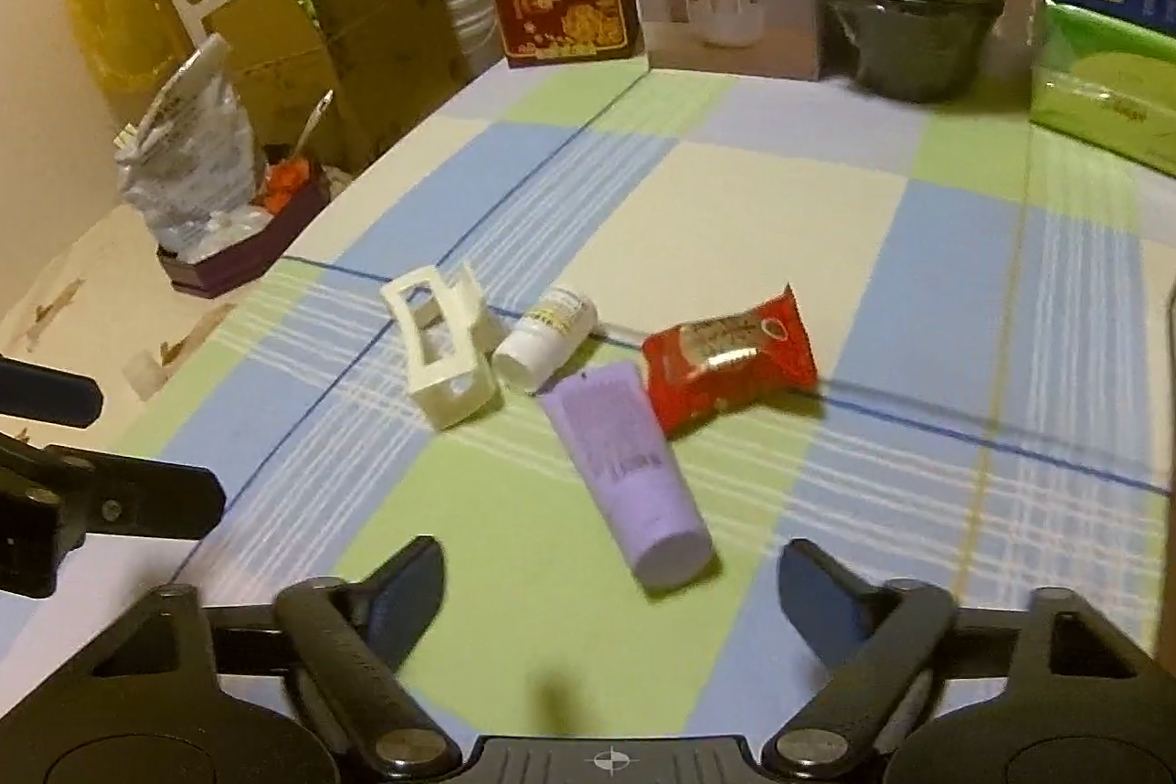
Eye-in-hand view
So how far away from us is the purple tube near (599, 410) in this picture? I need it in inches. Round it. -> 10 inches
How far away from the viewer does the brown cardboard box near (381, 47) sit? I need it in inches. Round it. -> 41 inches
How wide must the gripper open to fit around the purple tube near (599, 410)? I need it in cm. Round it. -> 3 centimetres
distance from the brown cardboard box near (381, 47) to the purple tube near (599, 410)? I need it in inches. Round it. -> 41 inches
